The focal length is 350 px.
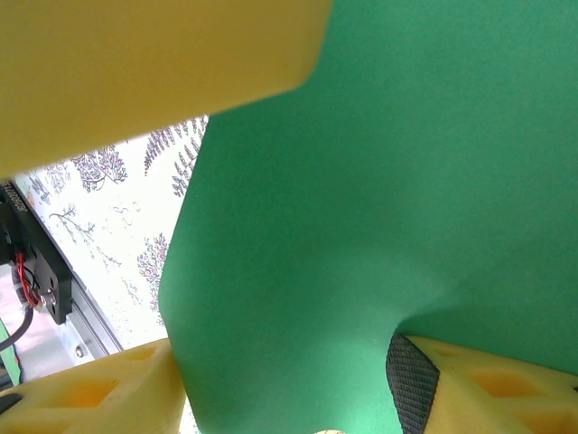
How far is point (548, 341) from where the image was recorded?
2.70 inches

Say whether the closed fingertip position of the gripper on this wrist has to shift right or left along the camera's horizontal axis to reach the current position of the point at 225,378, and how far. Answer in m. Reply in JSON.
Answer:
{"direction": "left", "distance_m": 0.019}

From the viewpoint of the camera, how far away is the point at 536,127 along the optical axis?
61mm

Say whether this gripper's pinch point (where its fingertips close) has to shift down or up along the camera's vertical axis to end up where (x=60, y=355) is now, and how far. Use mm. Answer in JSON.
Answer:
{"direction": "down", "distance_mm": 105}

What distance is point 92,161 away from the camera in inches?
7.27

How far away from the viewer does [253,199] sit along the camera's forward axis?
0.084 meters

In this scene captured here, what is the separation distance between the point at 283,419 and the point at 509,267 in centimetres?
7.9

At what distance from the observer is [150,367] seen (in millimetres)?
72

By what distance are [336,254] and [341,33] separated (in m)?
0.049

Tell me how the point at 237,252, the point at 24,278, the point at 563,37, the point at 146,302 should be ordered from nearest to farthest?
the point at 563,37
the point at 237,252
the point at 146,302
the point at 24,278

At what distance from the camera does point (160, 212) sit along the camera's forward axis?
15.2cm

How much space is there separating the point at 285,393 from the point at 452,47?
0.098 m

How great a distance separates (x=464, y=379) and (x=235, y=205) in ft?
0.198

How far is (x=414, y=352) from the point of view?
8.2cm

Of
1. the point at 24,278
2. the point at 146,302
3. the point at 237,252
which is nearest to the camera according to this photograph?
the point at 237,252

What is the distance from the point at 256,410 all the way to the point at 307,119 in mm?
83

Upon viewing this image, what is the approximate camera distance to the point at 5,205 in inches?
11.57

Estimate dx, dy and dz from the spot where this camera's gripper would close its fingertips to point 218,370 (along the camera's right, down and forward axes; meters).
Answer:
(-0.021, 0.006, 0.001)

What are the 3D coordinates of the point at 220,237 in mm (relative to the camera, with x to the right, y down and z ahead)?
(-18, 5, 89)

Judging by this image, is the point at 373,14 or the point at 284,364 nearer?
the point at 373,14

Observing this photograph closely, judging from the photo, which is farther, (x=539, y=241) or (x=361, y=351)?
(x=361, y=351)

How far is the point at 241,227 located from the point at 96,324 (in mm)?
231

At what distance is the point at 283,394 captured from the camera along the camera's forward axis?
10.4 centimetres

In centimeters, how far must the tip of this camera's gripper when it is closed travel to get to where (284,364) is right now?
1.0

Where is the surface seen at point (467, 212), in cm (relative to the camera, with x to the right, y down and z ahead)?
(3.6, -0.1, 7.2)

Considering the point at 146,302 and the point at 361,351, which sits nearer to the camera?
the point at 361,351

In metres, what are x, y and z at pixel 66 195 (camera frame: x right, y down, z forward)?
(-0.145, -0.013, 0.225)
